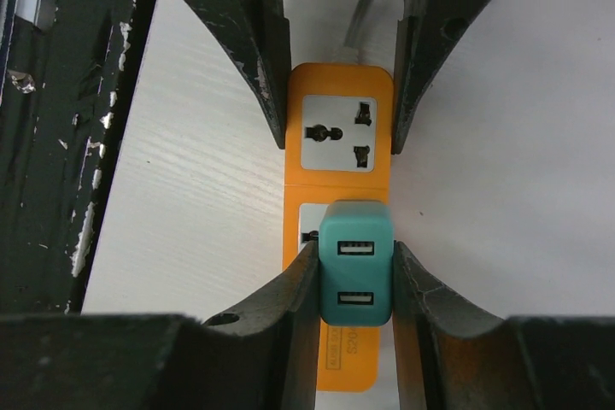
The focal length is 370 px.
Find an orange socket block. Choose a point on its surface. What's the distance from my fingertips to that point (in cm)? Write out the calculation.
Where the fingertips would meet: at (356, 248), depth ≈ 15.0 cm
Orange socket block: at (336, 80), depth ≈ 16.3 cm
Ahead = object depth − fingertip depth = 16.3 − 15.0 = 1.3 cm
Right of the fingertips ≈ -0.9 cm
Down from the fingertips ≈ -7.2 cm
Distance = √(ahead² + right² + down²) = √(1.3² + (-0.9)² + (-7.2)²) = 7.4 cm
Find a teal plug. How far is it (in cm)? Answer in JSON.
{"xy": [355, 228], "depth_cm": 12.4}
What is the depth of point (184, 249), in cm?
21.4
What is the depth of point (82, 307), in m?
0.22
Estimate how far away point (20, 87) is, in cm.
19.8
